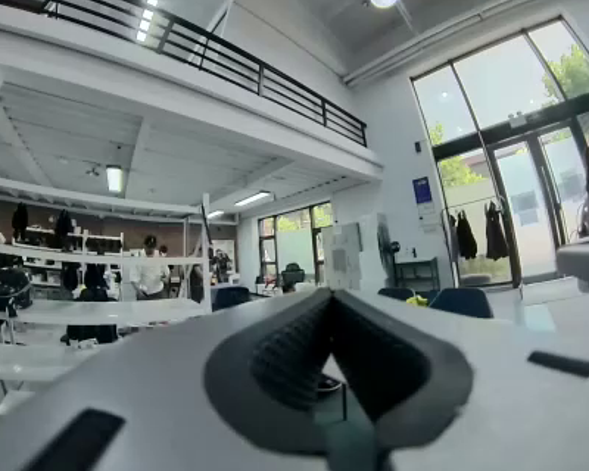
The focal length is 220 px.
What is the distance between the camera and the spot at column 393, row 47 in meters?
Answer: 3.24 metres
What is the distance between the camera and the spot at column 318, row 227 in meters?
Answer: 5.38 metres
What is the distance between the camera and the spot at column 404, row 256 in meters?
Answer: 3.71 metres
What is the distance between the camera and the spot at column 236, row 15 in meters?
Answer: 2.29 metres
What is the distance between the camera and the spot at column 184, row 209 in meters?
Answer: 1.79 metres
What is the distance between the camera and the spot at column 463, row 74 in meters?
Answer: 2.66 metres
